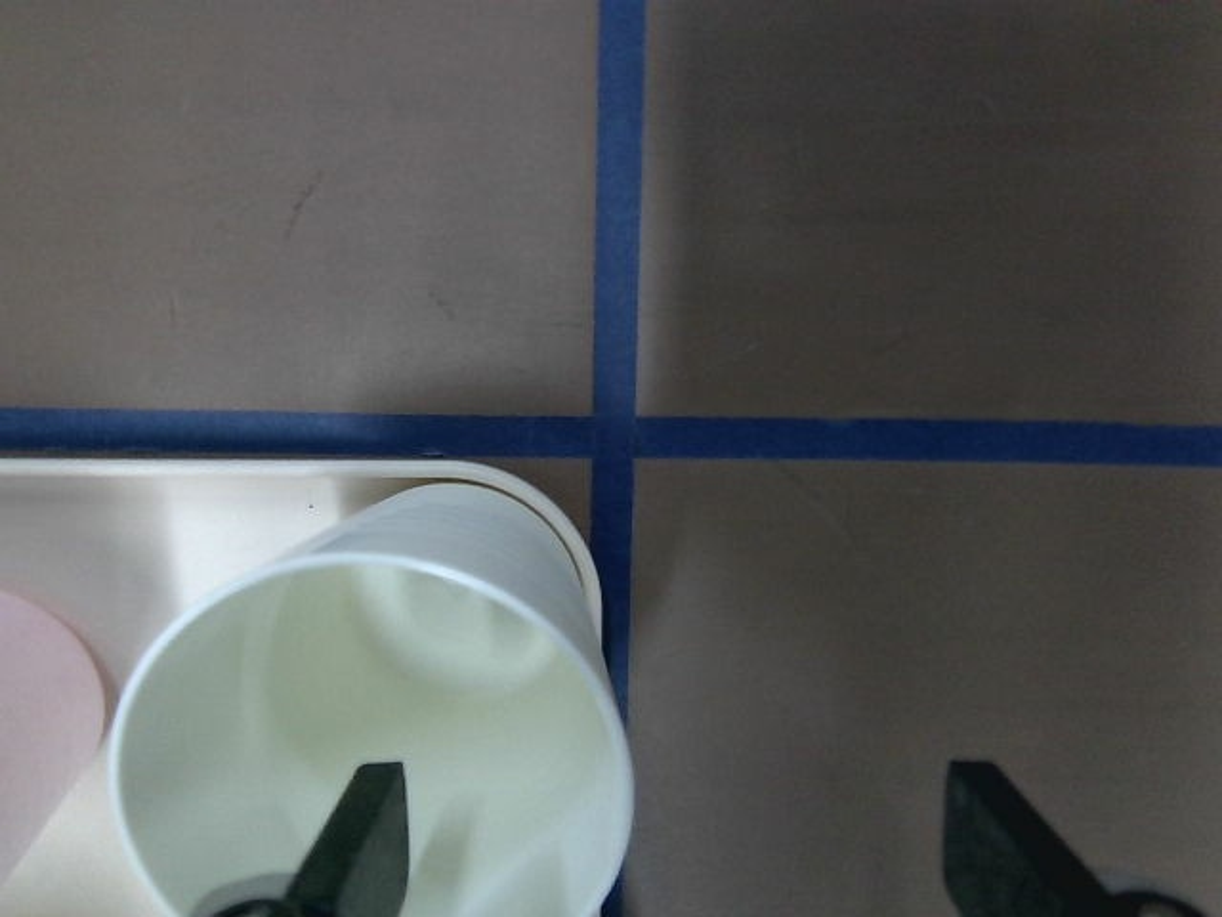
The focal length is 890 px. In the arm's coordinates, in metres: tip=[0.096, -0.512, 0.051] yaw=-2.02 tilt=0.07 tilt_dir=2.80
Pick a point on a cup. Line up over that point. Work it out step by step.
Cup: at (422, 639)
Spot straight below the gripper: (666, 653)
Error right in the image ≈ -0.058 m
Error up in the image ≈ 0.007 m
Image right, in the arm's axes = (cos(yaw), sin(yaw)) = (cos(-2.02), sin(-2.02)) = (-0.434, -0.901)
Image up, in the arm's axes = (-sin(yaw), cos(yaw)) = (0.901, -0.434)
Move = error right * image right + error up * image up = -0.058 * (-0.434, -0.901) + 0.007 * (0.901, -0.434) = (0.031, 0.049) m
Goal = tip + move = (0.096, -0.512) + (0.031, 0.049) = (0.127, -0.463) m
Length of the move = sqrt(0.031^2 + 0.049^2) = 0.058 m
Lined up already (within 0.02 m)? 0.058 >= 0.02, so no
